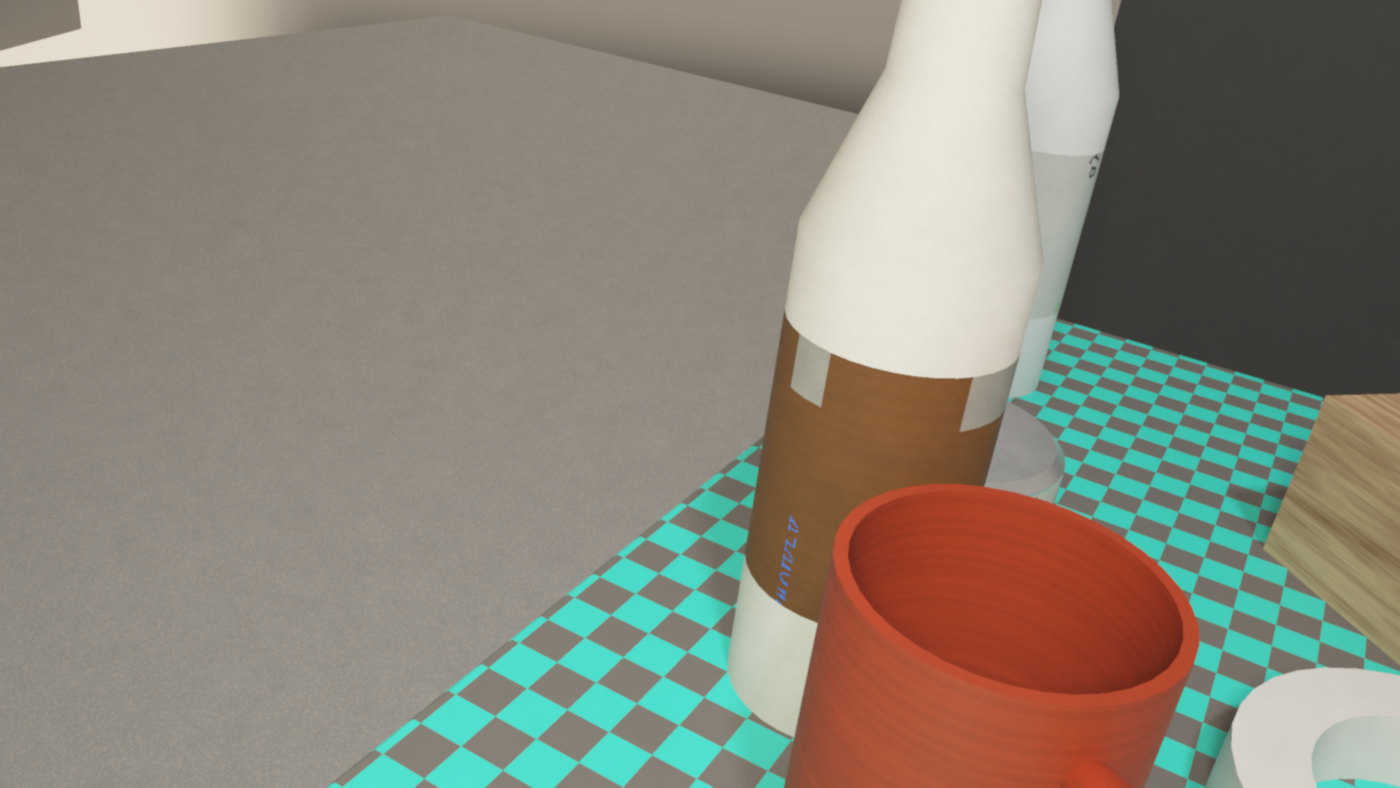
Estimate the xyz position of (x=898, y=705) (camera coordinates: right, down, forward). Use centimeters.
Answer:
(3.7, 5.7, 21.1)

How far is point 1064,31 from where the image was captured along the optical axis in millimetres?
464

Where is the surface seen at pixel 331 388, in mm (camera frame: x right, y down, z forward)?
(-760, -11, 2360)

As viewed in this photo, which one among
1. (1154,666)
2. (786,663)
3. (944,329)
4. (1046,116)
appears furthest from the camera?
(1046,116)

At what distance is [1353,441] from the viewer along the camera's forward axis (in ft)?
1.302

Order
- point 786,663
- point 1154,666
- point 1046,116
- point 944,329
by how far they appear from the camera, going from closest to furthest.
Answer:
1. point 1154,666
2. point 944,329
3. point 786,663
4. point 1046,116

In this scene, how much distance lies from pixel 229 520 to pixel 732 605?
5.734 feet

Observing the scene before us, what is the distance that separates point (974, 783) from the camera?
0.208 m

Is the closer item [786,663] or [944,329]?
[944,329]

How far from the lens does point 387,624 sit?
173.0 centimetres

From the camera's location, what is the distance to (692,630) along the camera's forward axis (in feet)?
1.162

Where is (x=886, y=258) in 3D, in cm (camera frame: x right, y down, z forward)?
(4.2, -3.0, 25.6)

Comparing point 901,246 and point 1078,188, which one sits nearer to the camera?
point 901,246

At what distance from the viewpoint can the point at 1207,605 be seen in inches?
15.72

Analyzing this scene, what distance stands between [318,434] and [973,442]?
2075 mm

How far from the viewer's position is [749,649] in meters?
0.321

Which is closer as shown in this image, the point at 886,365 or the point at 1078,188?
the point at 886,365

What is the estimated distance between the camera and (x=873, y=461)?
276 mm

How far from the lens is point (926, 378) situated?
265 mm

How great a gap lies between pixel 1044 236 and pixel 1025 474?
0.469 feet

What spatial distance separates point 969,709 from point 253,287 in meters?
2.811

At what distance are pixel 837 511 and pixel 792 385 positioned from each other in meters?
0.033

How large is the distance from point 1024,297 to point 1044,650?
0.272 ft
